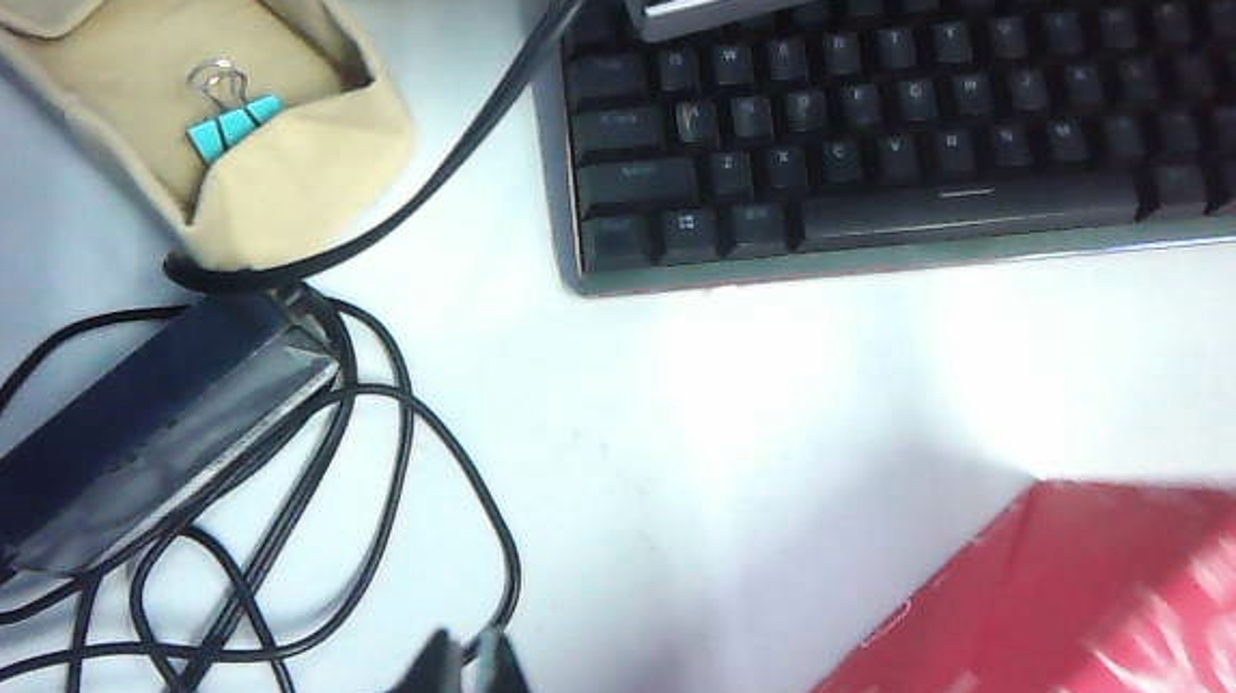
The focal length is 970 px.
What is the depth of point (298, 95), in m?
0.368
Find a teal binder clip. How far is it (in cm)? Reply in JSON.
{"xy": [229, 123], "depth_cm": 34.8}
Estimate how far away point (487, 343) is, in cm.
35.4
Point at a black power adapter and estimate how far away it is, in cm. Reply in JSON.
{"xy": [149, 427], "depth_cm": 29.4}
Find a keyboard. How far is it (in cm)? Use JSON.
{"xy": [892, 125], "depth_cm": 33.8}
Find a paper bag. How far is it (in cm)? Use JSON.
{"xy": [1043, 644], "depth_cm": 24.0}
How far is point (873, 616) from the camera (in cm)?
33.2
